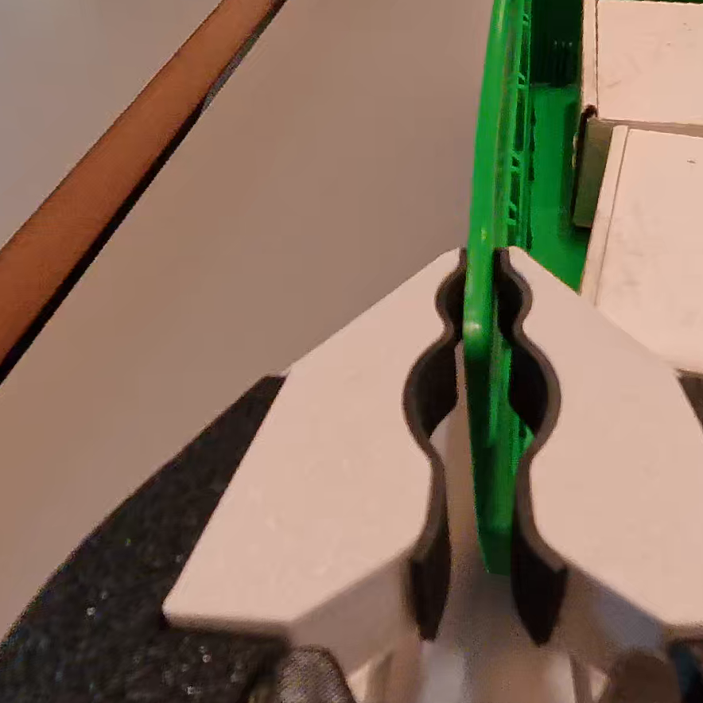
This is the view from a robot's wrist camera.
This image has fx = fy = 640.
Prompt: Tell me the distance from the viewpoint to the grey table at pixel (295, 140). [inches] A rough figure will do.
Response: roughly 13 in

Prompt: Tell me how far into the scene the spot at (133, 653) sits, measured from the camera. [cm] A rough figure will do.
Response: roughly 7 cm

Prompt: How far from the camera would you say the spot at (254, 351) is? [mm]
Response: roughly 256 mm

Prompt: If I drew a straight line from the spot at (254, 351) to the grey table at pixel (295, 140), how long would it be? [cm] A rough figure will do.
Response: roughly 14 cm

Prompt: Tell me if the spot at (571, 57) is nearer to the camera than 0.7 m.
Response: yes

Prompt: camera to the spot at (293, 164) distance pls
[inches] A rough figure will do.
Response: roughly 13 in

